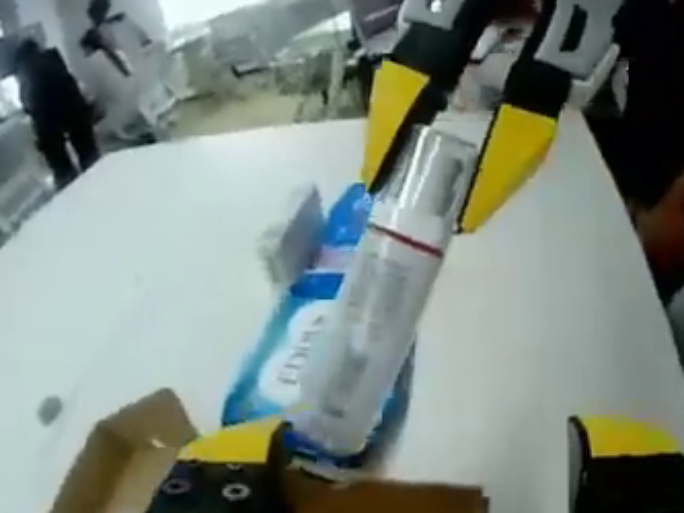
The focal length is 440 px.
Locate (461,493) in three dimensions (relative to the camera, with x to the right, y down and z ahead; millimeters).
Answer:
(49, 110, 172)

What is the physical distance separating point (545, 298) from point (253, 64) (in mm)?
4688

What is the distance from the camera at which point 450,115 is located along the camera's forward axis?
0.747m

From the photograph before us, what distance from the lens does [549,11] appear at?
137mm

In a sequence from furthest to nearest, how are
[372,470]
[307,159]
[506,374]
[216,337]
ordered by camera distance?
[307,159] → [216,337] → [506,374] → [372,470]

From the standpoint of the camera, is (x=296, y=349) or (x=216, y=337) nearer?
(x=296, y=349)

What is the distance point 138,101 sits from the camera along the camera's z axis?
2709 mm

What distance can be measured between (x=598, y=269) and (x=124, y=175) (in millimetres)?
931

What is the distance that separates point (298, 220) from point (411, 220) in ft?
1.066

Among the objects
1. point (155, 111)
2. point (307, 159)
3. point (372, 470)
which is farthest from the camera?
point (155, 111)

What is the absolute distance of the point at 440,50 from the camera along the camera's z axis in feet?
0.487

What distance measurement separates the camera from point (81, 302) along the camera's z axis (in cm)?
52.9

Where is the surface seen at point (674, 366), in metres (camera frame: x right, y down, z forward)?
(0.259, 0.095, 0.264)

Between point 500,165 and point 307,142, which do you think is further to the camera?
point 307,142

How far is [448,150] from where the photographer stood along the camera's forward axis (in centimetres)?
14.1

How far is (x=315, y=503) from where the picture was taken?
0.230 meters

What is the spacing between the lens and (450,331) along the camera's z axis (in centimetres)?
36.3

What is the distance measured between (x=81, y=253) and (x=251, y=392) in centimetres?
51.2

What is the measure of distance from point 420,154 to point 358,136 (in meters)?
0.632

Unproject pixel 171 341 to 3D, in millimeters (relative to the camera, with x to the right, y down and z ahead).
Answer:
(-184, 90, 432)

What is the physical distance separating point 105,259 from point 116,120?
2.739 meters

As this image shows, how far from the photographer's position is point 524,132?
13.2 cm

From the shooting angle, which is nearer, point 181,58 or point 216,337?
point 216,337
